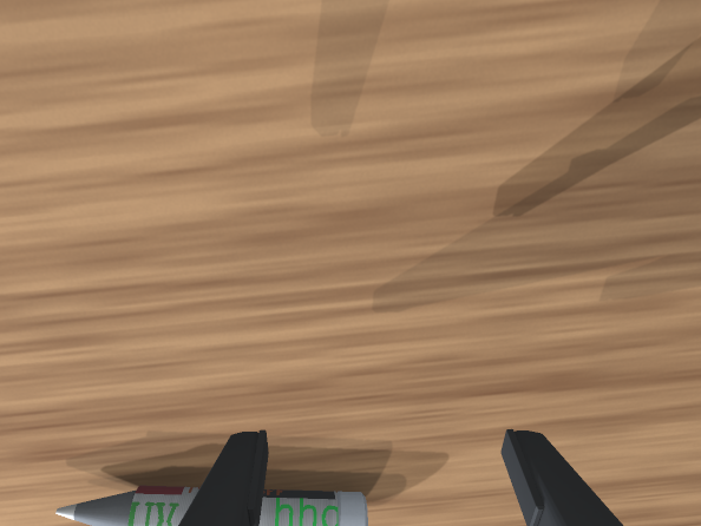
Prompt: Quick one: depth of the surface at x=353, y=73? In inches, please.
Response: about 3.9 in

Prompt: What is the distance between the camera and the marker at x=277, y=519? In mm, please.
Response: about 143 mm

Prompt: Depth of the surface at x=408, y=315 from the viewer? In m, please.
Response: about 0.127 m

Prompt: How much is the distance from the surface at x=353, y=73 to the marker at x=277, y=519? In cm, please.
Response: about 12.5 cm

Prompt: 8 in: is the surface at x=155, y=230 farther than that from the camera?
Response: nope

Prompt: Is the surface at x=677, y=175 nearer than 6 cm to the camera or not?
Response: nope

